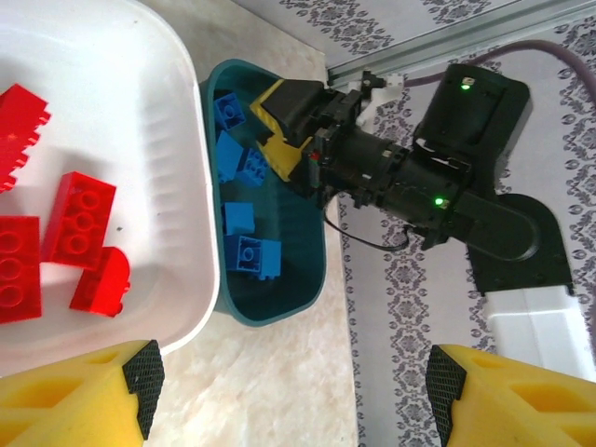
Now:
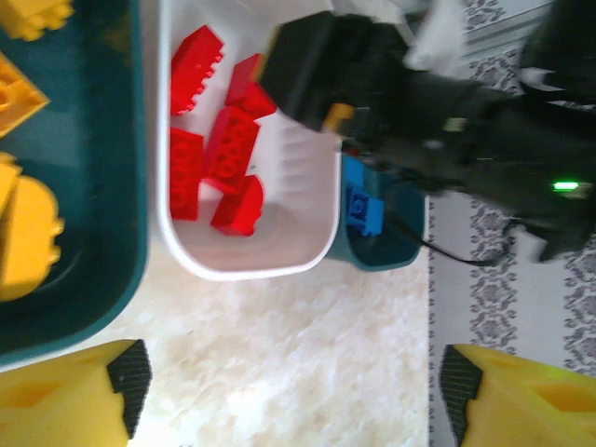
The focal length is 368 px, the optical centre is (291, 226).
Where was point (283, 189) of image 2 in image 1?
[159, 246]
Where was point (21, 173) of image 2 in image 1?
out of view
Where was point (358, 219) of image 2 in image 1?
[250, 268]
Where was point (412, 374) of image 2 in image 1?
[335, 402]
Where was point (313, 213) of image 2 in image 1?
[194, 275]
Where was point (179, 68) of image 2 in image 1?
out of view
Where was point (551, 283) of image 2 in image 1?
[457, 296]
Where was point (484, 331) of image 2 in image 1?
[403, 346]
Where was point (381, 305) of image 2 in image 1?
[294, 342]
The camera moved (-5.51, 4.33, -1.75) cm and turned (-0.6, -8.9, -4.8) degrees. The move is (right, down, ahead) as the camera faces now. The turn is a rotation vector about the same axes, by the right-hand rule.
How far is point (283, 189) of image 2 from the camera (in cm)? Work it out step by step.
Match in image 1: (159, 246)
Lens distortion: small
With the camera's turn undone = (159, 246) rotated by (0.6, 8.9, 4.8) degrees = (220, 233)
Shift in x = 220 − 283 = -63 px
Pixels from centre = 220 − 291 = -71 px
Depth = (focal length × move right − pixels from centre × move ahead) / shift = (368 × (-5.51) − (-71) × (-1.75)) / (-63) = (-2027.68 − 124.25) / (-63) = -2151.93 / (-63) = 34.2 cm
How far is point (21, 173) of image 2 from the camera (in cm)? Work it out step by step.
Match in image 1: out of view, so can't triangulate
Depth by eye ≈ 21.0 cm
